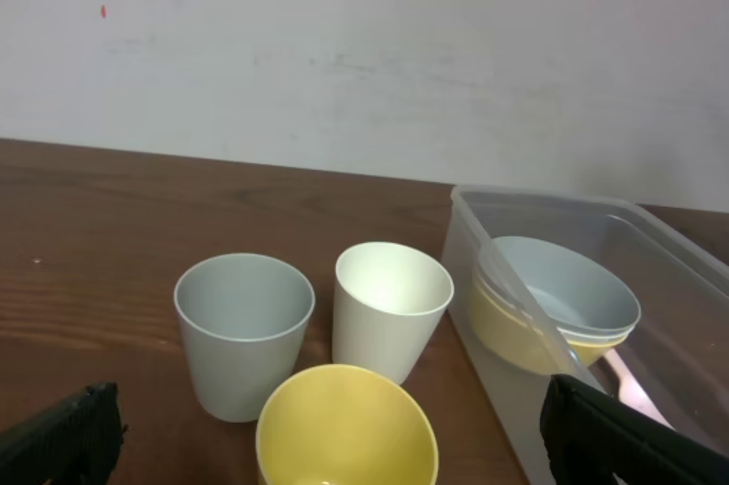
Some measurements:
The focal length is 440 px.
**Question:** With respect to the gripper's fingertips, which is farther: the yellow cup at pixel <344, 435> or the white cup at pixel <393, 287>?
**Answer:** the white cup

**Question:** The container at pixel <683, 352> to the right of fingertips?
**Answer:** yes

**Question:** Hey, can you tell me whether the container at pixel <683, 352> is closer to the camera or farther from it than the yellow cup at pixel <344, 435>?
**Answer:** farther

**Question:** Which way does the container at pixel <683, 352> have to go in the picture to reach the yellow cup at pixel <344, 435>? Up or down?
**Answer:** down

